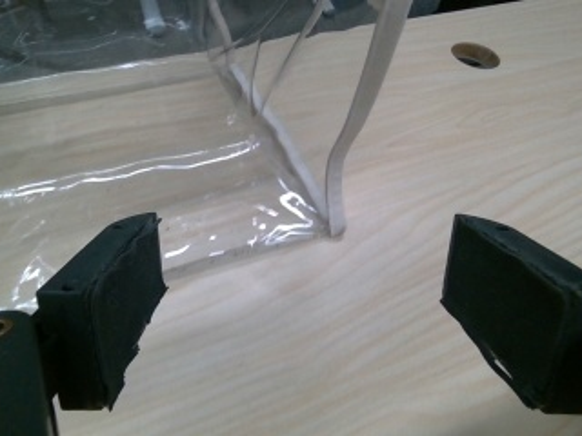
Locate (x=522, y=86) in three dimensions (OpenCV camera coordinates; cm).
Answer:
(22.5, -12.8, 39.4)

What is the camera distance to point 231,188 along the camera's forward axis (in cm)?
27.4

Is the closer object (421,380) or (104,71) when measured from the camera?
(421,380)

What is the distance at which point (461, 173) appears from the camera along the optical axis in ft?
1.014

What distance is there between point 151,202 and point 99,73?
157 millimetres

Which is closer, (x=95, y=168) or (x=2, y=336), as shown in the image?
(x=2, y=336)

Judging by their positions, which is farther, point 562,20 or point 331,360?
point 562,20

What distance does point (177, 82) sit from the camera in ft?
1.112

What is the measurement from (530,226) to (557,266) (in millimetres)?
243

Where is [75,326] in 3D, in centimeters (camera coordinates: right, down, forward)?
(-3.5, 1.8, 6.2)

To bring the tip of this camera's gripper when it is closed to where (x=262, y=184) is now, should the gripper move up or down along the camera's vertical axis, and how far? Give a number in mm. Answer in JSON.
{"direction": "up", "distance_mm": 31}

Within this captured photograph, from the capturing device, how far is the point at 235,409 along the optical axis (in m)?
0.191

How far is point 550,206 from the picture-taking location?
0.979 feet

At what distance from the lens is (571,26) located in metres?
0.486

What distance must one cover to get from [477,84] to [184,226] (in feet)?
1.025

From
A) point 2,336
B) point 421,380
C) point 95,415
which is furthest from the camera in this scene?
point 421,380

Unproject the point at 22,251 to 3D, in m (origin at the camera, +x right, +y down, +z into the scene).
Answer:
(-0.160, 0.020, 0.226)

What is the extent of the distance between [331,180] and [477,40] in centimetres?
31.3

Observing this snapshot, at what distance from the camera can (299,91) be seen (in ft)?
1.146

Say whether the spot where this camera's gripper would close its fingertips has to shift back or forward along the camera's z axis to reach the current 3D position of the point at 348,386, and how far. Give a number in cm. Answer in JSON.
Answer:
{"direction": "forward", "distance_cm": 9.0}

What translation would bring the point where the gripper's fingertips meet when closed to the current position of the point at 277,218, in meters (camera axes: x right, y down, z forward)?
(-0.013, -0.007, 0.149)

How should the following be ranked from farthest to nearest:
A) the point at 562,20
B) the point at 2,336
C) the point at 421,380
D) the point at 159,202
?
the point at 562,20, the point at 159,202, the point at 421,380, the point at 2,336

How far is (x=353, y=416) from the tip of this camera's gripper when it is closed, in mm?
125

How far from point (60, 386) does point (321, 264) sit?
0.189 meters

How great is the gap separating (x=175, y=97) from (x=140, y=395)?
0.235m

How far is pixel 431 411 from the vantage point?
20.2 cm

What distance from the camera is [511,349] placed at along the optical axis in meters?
0.078
